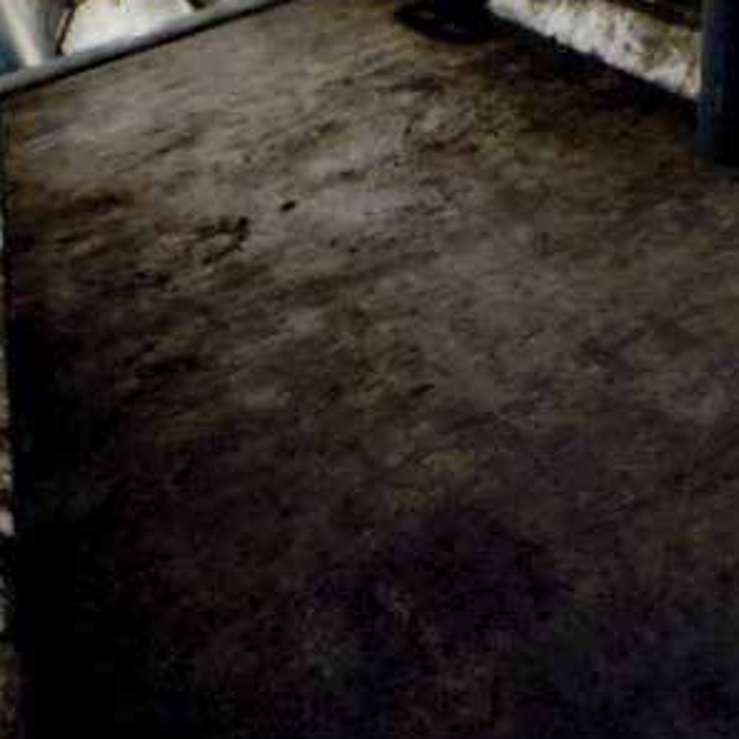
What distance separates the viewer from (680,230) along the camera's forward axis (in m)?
1.44

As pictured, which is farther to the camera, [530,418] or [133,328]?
[133,328]

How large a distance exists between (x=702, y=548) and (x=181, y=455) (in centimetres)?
78

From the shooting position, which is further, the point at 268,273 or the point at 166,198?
the point at 166,198

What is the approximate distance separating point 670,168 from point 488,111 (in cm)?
55

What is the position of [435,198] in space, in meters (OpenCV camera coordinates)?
(0.15, -0.37, 1.72)

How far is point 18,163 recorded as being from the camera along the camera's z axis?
2.42 meters

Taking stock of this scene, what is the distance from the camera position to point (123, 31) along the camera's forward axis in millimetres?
10806

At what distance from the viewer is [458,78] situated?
2185 millimetres

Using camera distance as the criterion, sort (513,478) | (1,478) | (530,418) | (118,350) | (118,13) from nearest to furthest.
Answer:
1. (513,478)
2. (530,418)
3. (1,478)
4. (118,350)
5. (118,13)

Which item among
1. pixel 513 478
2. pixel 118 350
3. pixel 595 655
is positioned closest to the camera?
pixel 595 655

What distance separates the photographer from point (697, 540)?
0.96m

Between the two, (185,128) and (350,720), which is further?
(185,128)

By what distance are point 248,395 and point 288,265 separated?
39cm

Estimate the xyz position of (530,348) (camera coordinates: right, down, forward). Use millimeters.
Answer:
(263, -35, 1287)

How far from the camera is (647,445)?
1082mm

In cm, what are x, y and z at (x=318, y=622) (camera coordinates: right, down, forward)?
(-6, 31, 99)

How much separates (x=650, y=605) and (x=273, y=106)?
1.85 m

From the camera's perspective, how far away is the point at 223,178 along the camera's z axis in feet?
6.65

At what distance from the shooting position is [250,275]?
5.40 ft

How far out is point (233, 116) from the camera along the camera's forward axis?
2333 mm

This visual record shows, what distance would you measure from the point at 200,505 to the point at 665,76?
1.41 m

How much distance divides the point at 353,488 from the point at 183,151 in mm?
1406
